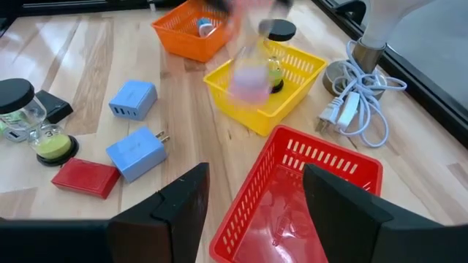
What sign is the red block @ (x=86, y=177)'s horizontal offset from centre if rightward counts as positive, negative or positive?
negative

Should a stitched panorama frame go on the right or left edge to reveal more space on the side of the gripper opposite the red block @ (x=86, y=177)?
right

